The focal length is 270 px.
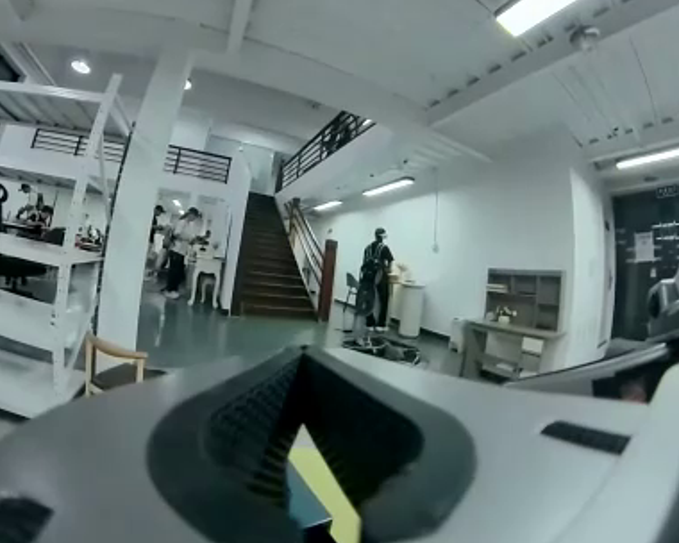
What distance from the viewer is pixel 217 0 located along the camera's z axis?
3.771 ft

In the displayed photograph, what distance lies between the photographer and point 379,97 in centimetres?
221.3

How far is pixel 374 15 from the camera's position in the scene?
134.3cm

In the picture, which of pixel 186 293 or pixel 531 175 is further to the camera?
pixel 186 293

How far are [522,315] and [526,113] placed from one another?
2115 millimetres

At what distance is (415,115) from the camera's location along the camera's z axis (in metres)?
2.423

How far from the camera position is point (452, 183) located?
3679 mm

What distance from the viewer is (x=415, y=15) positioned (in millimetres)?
1315

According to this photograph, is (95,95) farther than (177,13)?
No

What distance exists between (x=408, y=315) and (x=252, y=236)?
2656 mm

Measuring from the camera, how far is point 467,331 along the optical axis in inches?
120.69

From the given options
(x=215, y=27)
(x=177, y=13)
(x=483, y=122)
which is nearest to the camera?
(x=177, y=13)

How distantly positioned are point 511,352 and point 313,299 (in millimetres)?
2825

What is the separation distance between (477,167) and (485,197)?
0.439 metres

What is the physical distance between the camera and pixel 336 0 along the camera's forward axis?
4.032 feet

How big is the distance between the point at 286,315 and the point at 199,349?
6.275 feet

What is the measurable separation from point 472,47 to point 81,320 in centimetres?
330.5

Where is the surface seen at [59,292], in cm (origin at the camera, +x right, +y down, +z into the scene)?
(-127.4, 16.2, 87.3)

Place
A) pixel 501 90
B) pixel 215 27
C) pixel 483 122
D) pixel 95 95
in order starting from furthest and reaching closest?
pixel 483 122
pixel 501 90
pixel 215 27
pixel 95 95

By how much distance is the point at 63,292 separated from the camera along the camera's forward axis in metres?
0.887

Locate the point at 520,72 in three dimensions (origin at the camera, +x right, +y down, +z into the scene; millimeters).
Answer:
(1484, -1451, 1577)

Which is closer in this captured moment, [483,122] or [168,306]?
[483,122]

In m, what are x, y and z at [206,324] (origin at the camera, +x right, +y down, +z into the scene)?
(-1.461, 0.633, 2.804)
